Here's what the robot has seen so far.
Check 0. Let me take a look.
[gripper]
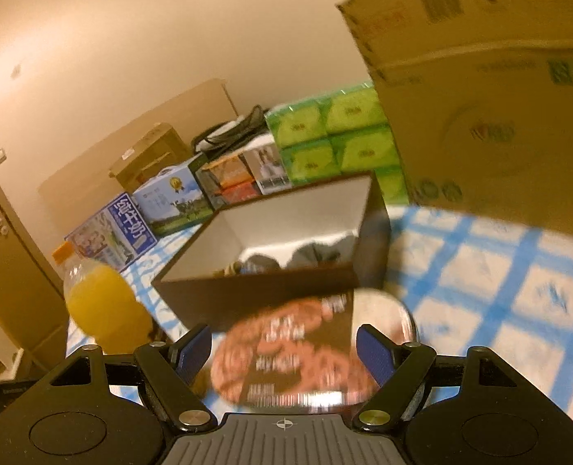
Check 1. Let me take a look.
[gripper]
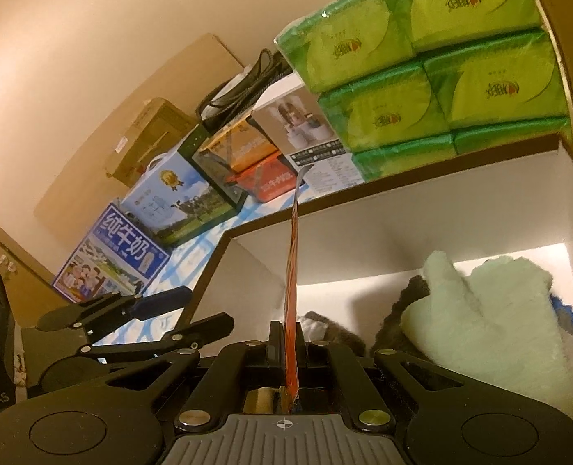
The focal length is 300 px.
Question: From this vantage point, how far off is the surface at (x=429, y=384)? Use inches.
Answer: 2.7 inches

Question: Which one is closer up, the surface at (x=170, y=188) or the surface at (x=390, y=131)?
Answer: the surface at (x=390, y=131)

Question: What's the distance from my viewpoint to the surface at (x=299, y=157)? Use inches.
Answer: 18.3 inches

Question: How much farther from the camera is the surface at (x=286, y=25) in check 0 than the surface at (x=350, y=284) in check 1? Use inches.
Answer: 33.9 inches

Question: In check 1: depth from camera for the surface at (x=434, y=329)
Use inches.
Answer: 7.1 inches

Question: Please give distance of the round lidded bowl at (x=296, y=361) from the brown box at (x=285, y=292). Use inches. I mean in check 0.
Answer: 4.1 inches

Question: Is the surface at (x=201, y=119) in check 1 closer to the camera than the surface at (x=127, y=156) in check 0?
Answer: yes

